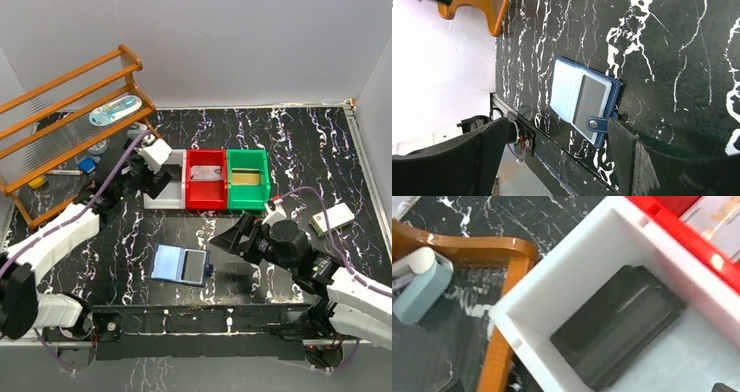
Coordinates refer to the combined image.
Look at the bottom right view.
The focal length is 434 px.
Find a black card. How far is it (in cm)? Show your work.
Position in the image: (618, 339)
Edges: (590, 299), (642, 350)
Span in the image = √((642 − 590)² + (350 − 299)²) = 73 px
Physical span ≈ 5.8 cm
Depth = focal length × physical span ÷ span in the image = 434 × 5.8 ÷ 73 = 34.5 cm
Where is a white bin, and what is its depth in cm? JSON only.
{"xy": [673, 387], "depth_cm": 31.1}
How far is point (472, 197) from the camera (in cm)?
44.4
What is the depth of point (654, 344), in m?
0.33
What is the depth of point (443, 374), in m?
0.39
